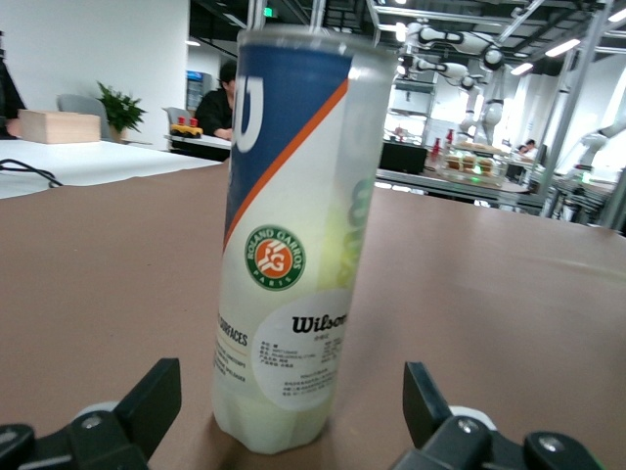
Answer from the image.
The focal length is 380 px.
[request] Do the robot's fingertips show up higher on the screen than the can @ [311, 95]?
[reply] no
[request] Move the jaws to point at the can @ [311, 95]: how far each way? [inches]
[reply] 0.3 inches to the right and 4.7 inches up
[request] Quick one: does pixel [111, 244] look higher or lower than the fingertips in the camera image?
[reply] higher
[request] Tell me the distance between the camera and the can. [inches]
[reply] approximately 5.7 inches
